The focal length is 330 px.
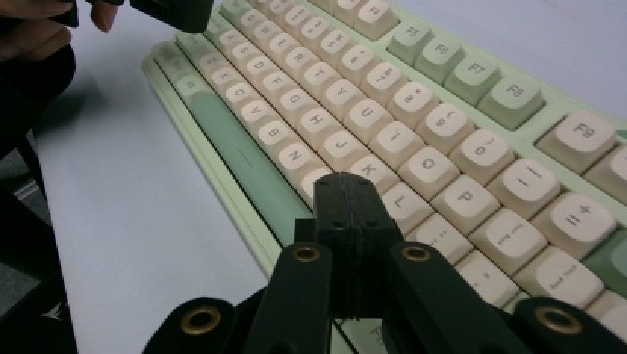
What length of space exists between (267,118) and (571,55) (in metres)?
0.170

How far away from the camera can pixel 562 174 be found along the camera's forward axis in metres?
0.119

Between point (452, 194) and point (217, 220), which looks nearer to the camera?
point (452, 194)

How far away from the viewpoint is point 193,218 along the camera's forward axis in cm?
17.8

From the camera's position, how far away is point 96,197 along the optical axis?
0.201 meters

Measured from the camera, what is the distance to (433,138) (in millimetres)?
136

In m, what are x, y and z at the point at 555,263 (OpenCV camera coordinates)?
(0.076, 0.027, 0.103)

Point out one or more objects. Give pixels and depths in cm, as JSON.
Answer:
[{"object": "keyboard", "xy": [415, 141], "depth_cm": 13.7}]

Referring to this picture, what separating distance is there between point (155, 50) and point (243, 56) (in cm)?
7.4

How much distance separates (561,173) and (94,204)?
23.8 cm

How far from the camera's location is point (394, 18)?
6.94 inches

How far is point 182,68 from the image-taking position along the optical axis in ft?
0.668

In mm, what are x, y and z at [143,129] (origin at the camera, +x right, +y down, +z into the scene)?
(-117, -33, 224)

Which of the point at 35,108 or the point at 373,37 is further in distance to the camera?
the point at 35,108

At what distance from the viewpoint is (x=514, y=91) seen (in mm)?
131

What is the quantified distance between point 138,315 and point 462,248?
14.8cm

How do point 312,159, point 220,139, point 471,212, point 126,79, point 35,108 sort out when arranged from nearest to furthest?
point 471,212
point 312,159
point 220,139
point 35,108
point 126,79

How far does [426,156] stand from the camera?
0.132m
